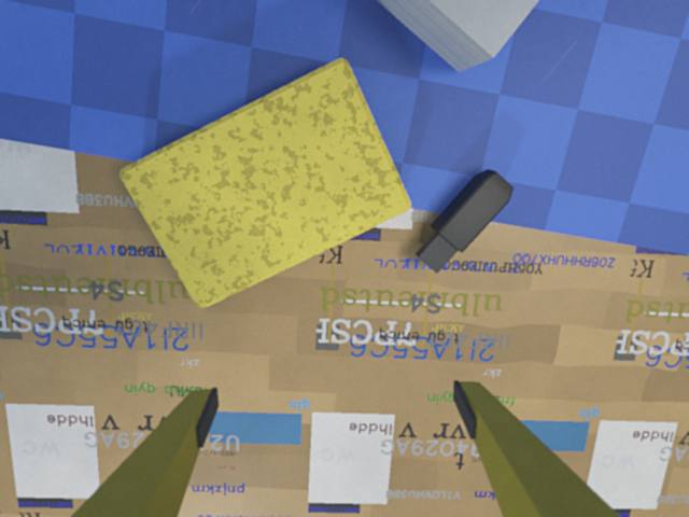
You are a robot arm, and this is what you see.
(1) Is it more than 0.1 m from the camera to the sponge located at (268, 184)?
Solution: Yes
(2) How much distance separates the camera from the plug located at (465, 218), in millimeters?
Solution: 224
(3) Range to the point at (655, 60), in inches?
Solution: 8.9
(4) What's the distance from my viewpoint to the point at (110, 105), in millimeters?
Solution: 222
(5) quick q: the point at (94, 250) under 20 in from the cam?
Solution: Yes
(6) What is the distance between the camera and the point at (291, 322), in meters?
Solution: 0.252
